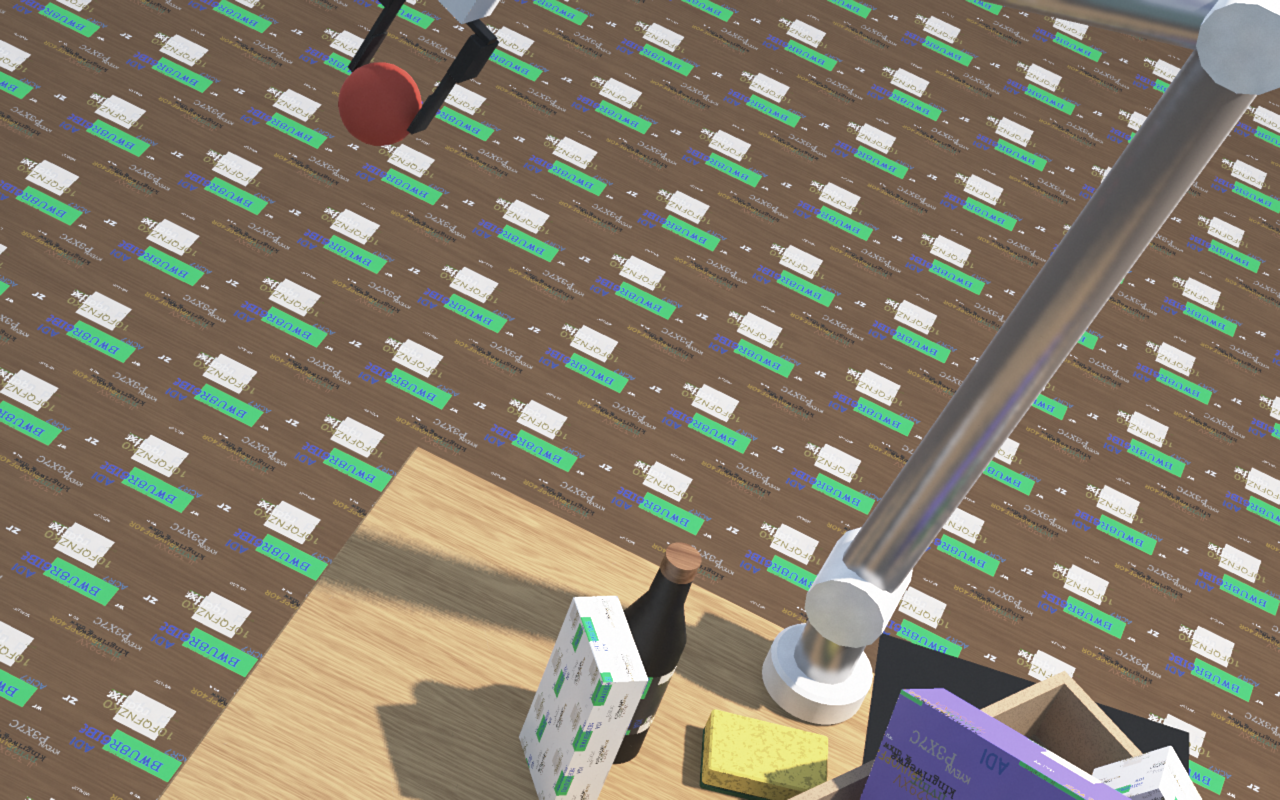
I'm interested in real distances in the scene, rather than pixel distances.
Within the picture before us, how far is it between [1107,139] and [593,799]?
2.880 meters

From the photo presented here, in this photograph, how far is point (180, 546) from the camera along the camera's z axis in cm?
368.4

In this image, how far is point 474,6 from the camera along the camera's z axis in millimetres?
2267

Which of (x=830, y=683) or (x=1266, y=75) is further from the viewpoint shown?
(x=830, y=683)

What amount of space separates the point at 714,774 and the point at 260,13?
2441 mm

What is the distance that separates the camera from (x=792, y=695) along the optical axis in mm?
2495

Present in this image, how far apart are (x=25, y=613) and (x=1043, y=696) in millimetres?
1514

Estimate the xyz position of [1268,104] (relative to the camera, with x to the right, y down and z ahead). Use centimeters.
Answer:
(115.5, -54.3, 521.1)

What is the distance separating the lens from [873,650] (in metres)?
3.901

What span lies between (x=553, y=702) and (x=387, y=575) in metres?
0.245

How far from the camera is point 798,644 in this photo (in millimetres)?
2509

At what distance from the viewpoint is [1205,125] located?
2.048m

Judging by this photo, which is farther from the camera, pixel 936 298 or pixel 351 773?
pixel 936 298

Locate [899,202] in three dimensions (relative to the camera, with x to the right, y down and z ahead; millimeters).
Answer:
(427, -325, 4670)

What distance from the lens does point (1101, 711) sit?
251.5 centimetres

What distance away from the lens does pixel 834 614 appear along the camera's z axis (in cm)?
243.3

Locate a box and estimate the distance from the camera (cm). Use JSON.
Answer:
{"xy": [583, 701], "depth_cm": 226.9}

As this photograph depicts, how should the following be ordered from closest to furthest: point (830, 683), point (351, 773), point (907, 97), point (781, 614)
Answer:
point (351, 773) < point (830, 683) < point (781, 614) < point (907, 97)
